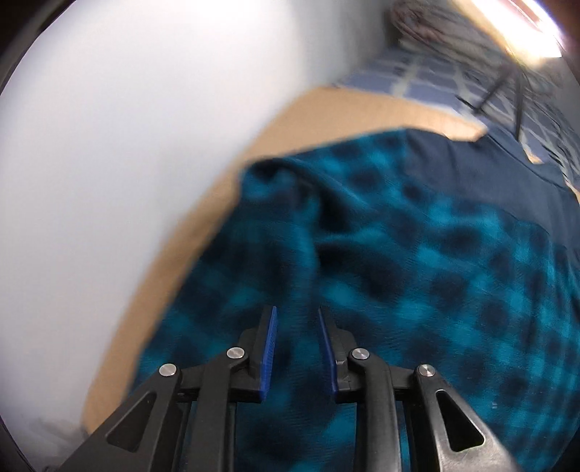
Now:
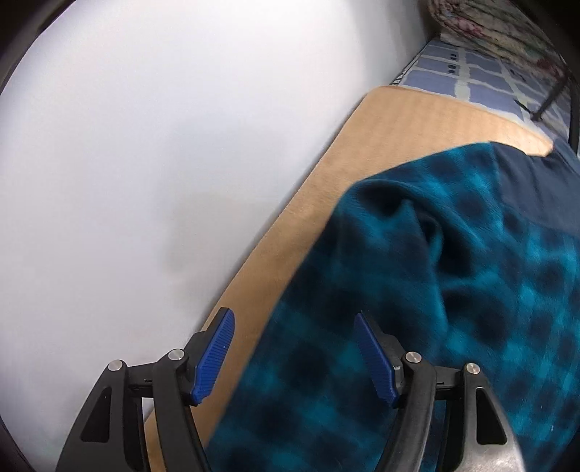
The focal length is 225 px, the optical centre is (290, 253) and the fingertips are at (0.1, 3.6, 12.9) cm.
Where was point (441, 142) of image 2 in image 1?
[355, 131]
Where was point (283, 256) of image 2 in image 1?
[200, 228]
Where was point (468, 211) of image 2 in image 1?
[359, 182]
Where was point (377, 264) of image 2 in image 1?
[258, 222]
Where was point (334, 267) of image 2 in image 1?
[232, 228]
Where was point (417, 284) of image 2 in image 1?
[290, 237]
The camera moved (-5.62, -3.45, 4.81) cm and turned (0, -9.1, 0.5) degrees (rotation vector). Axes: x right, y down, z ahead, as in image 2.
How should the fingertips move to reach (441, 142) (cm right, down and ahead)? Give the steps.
In image 1: (355, 131)
Lens distortion: too large to triangulate
Estimated depth ≈ 20.5 cm
Right of the camera ≈ 18.4 cm
Down from the camera ≈ -13.5 cm
From the fingertips = (right, down, depth) - fingertips = (18.4, -13.5, 20.5) - (0.1, 3.6, 12.9) = (18.3, -17.1, 7.6) cm
Between the fingers? no
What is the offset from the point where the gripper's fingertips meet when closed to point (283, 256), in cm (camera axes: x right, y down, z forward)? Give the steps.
In image 1: (200, 228)
Lens distortion: too large to triangulate
Estimated depth ≈ 21.9 cm
Right of the camera = (x - centre x) * depth / focal length = (283 - 290) * 21.9 / 225 = -0.7 cm
Down from the camera = (y - centre y) * depth / focal length = (256 - 253) * 21.9 / 225 = 0.3 cm
From the fingertips = (right, down, depth) - fingertips = (-0.7, 0.3, 21.9) - (0.1, 3.6, 12.9) = (-0.8, -3.3, 9.0) cm
Between the fingers? no
